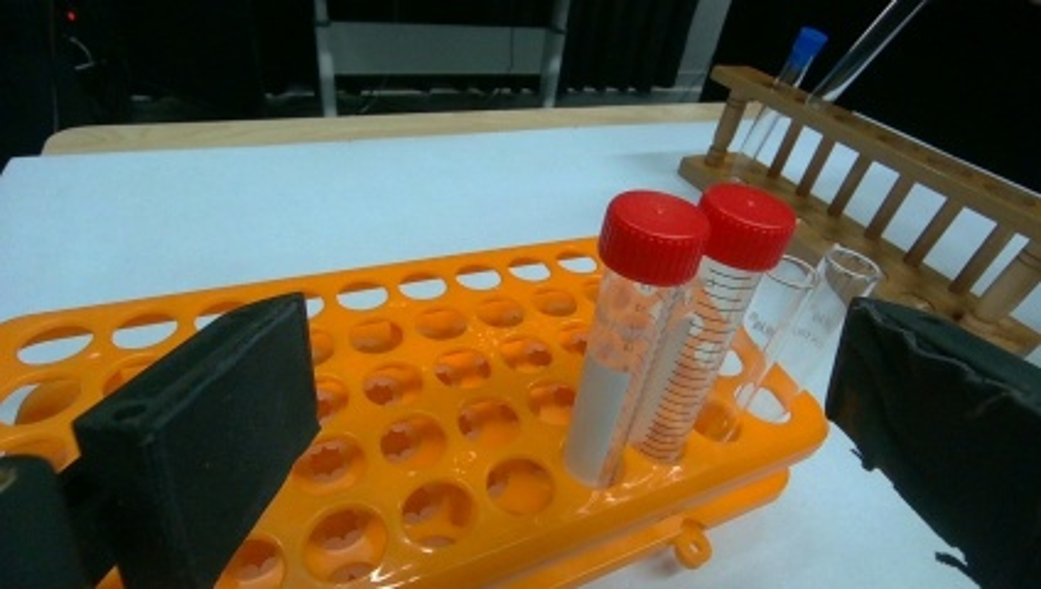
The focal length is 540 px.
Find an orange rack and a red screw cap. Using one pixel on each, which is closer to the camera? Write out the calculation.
Orange rack: at (430, 499), depth ≈ 13.9 cm
Red screw cap: at (656, 227), depth ≈ 9.9 cm
Depths: 9.9 < 13.9
Closer to the camera: red screw cap
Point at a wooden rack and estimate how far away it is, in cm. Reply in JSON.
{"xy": [973, 190], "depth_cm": 25.6}
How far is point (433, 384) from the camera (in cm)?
16.4
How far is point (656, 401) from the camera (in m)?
0.142
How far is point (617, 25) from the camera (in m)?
2.366
